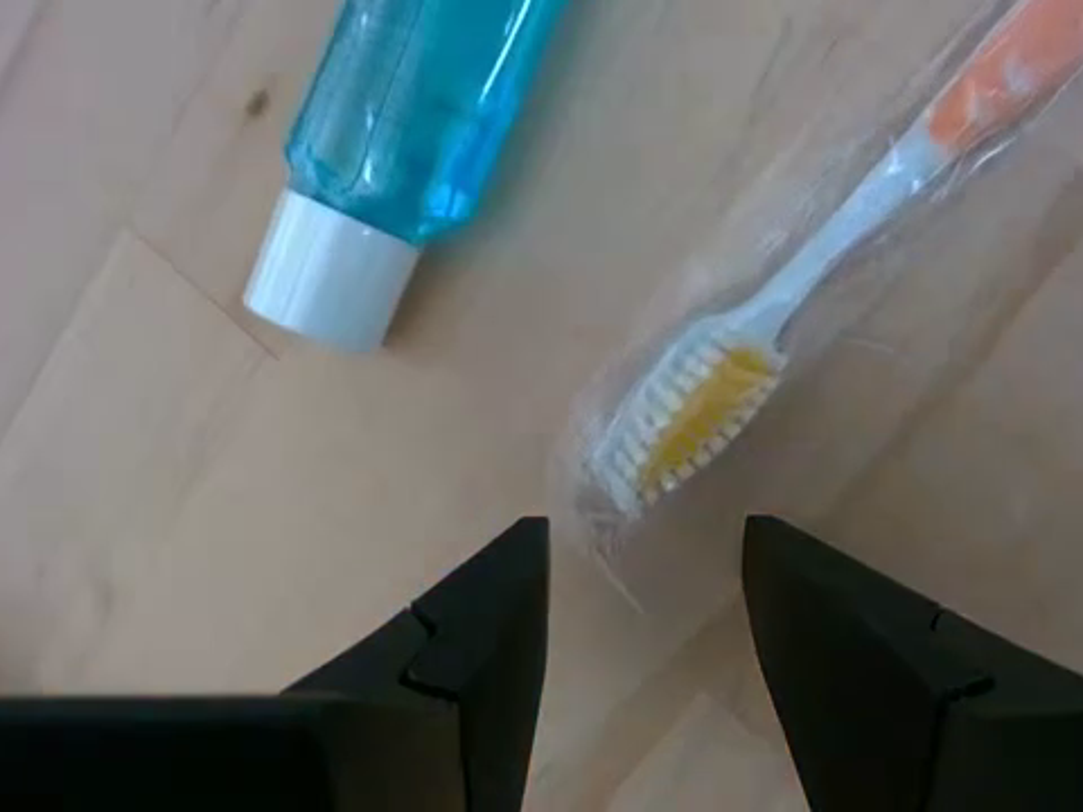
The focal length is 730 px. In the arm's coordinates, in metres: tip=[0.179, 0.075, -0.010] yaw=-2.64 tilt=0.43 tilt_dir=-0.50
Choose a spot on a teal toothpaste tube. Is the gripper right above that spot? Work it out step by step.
Teal toothpaste tube: pixel (400, 136)
Where the gripper would land: (644, 538)
Gap right in the picture ≈ -0.031 m
Gap up in the picture ≈ 0.058 m
Picture right, in the arm's axes = (cos(yaw), sin(yaw)) = (cos(-2.64), sin(-2.64)) = (-0.877, -0.481)
Picture up, in the arm's axes = (-sin(yaw), cos(yaw)) = (0.481, -0.877)
Move = gap right × picture right + gap up × picture up = -0.031 × (-0.877, -0.481) + 0.058 × (0.481, -0.877) = (0.055, -0.036) m
New position = tip + move = (0.179, 0.075) + (0.055, -0.036) = (0.234, 0.039) m
Distance to move = √(0.055² + (-0.036)²) = 0.066 m
Lined up (within 0.02 m)? 0.066 ≥ 0.02, so no
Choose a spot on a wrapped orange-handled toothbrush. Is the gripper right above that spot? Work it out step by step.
Wrapped orange-handled toothbrush: pixel (838, 249)
Where the gripper would land: (644, 538)
Gap right in the picture ≈ 0.028 m
Gap up in the picture ≈ 0.041 m
Picture right, in the arm's axes = (cos(yaw), sin(yaw)) = (cos(-2.64), sin(-2.64)) = (-0.877, -0.481)
Picture up, in the arm's axes = (-sin(yaw), cos(yaw)) = (0.481, -0.877)
Move = gap right × picture right + gap up × picture up = 0.028 × (-0.877, -0.481) + 0.041 × (0.481, -0.877) = (-0.005, -0.049) m
New position = tip + move = (0.179, 0.075) + (-0.005, -0.049) = (0.174, 0.026) m
Distance to move = √((-0.005)² + (-0.049)²) = 0.049 m
Lined up (within 0.02 m)? 0.049 ≥ 0.02, so no
